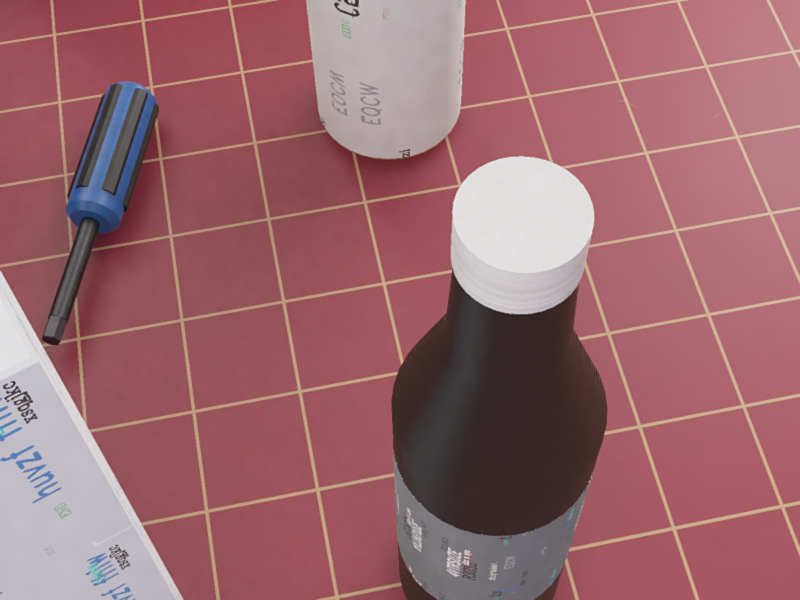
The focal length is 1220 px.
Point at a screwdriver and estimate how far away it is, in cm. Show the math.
Pixel: (102, 185)
Opposite edges: (67, 205), (119, 222)
Apparent size = √((119 − 67)² + (222 − 205)²) = 55 px
Physical size ≈ 2.3 cm
Distance = focal length × physical size / apparent size = 1220 × 2.3 / 55 = 51.0 cm
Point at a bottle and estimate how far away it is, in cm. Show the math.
Pixel: (500, 396)
Opposite edges: (396, 378), (600, 378)
Apparent size = 600 − 396 = 204 px
Physical size ≈ 5.5 cm
Distance = focal length × physical size / apparent size = 1220 × 5.5 / 204 = 32.9 cm
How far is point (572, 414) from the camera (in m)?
0.314
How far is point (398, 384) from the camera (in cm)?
33.8
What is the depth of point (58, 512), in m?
0.218
